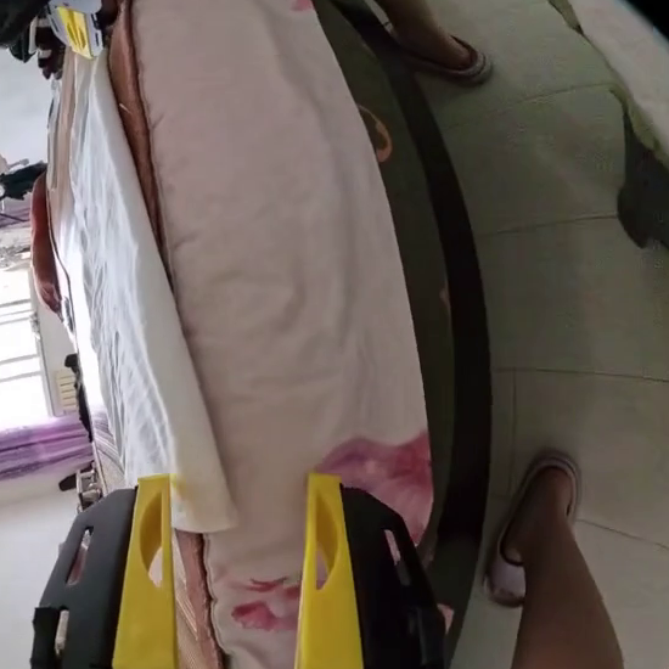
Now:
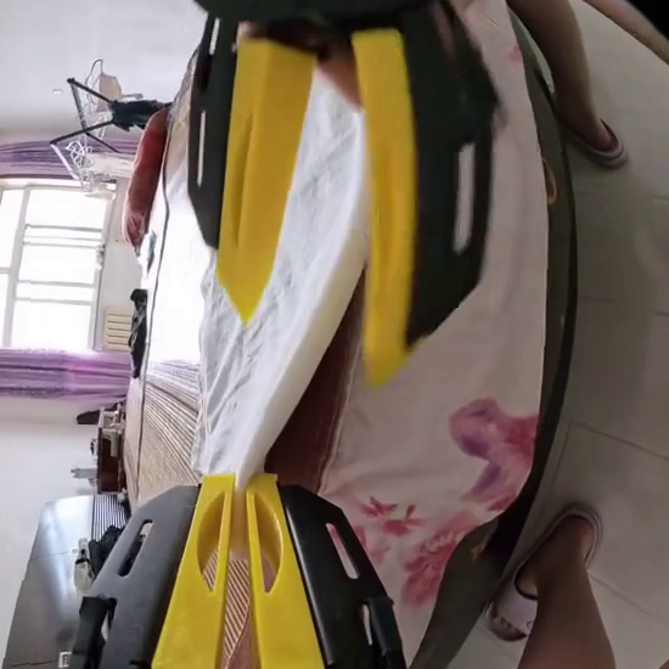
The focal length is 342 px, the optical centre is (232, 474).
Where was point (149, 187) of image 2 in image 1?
[47, 255]
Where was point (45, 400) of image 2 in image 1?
[23, 478]
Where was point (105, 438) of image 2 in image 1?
[86, 500]
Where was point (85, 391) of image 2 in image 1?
[58, 458]
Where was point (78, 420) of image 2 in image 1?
[60, 487]
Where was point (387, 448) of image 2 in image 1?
[249, 528]
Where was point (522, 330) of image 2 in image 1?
[380, 339]
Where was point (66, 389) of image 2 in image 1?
[40, 462]
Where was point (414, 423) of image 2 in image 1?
[270, 496]
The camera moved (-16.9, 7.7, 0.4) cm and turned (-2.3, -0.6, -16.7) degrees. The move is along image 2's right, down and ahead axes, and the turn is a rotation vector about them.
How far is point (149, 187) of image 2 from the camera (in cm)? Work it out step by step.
Same point in image 1: (47, 255)
Lens distortion: too large to triangulate
Depth ~ 171.3 cm
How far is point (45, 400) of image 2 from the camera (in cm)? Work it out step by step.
Same point in image 1: (23, 478)
Lens distortion: too large to triangulate
Depth ~ 482.2 cm
